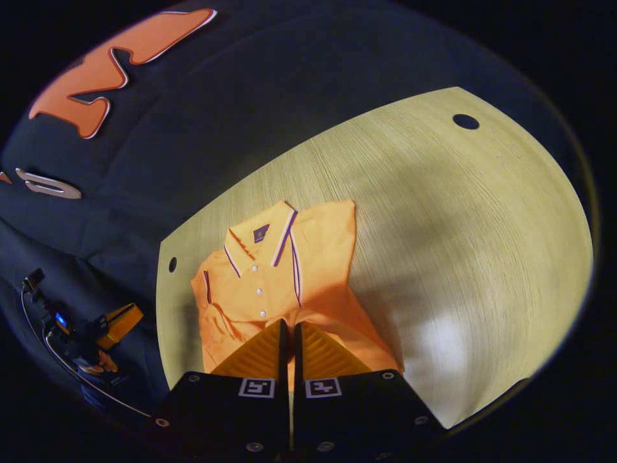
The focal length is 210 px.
[INFO] the spot at pixel (321, 119) observed depth: 36.1 centimeters.
[INFO] the shirt @ (273, 277) observed depth: 31.2 centimeters.
[INFO] the spot at pixel (448, 221) observed depth: 21.8 centimeters.
